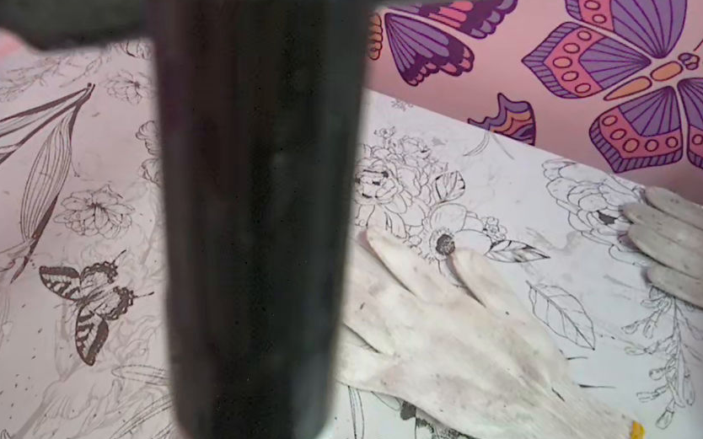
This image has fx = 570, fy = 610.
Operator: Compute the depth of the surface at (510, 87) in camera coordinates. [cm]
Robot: 62.9
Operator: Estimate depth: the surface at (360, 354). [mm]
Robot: 409
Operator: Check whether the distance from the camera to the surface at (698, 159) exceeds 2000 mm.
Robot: no
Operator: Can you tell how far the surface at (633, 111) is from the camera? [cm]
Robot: 60.3
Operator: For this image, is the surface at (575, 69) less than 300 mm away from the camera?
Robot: no
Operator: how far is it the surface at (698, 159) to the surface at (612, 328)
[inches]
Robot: 9.3
